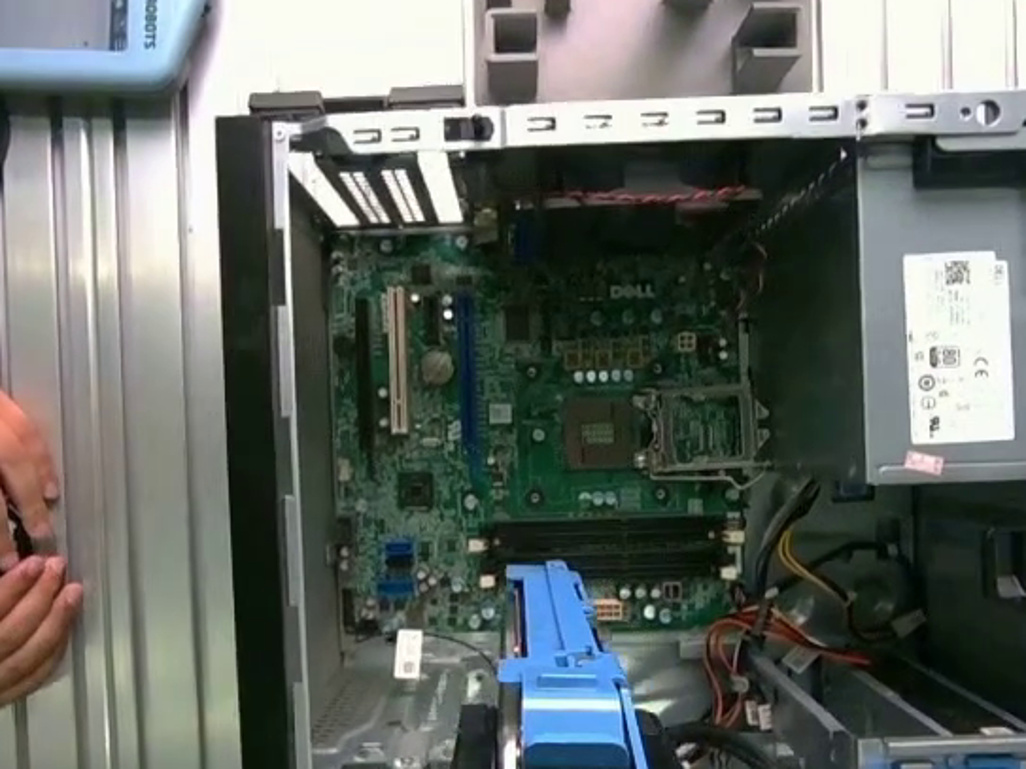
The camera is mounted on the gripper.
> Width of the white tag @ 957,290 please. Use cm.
4.3
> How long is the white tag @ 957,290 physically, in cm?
7.7
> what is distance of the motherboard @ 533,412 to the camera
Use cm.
44.7
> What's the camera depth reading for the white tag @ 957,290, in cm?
30.3
